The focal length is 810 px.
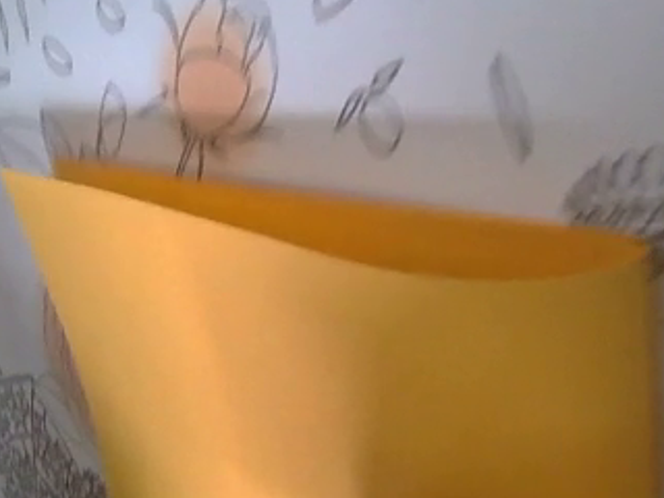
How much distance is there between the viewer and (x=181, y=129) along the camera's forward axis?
101 mm

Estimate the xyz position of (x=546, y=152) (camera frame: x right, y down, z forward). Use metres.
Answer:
(0.018, -0.008, 0.068)

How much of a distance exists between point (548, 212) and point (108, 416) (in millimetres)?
87

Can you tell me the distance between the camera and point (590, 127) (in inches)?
2.55

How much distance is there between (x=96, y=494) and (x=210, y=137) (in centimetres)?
7.8

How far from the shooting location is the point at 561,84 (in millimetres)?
66

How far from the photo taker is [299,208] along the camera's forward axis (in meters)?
0.09

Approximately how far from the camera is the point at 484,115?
0.07m

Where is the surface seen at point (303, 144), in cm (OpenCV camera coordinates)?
(-0.3, -1.1, 8.7)

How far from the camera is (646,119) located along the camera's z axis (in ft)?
0.20

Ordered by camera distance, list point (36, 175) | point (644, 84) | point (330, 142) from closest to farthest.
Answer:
point (644, 84), point (330, 142), point (36, 175)

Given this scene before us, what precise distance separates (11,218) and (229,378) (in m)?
0.06

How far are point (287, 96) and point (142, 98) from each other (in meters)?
0.03

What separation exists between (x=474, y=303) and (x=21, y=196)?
0.284 ft

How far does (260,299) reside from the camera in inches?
3.67

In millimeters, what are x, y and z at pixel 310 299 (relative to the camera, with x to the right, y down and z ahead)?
(-2, 6, 87)

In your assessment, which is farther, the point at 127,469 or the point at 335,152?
the point at 127,469

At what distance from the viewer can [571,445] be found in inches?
2.76

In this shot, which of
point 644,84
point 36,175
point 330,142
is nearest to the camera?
point 644,84

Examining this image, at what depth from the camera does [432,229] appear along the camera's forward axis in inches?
3.05

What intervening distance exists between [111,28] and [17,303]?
0.201 ft

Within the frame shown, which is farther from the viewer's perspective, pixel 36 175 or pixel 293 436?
pixel 36 175
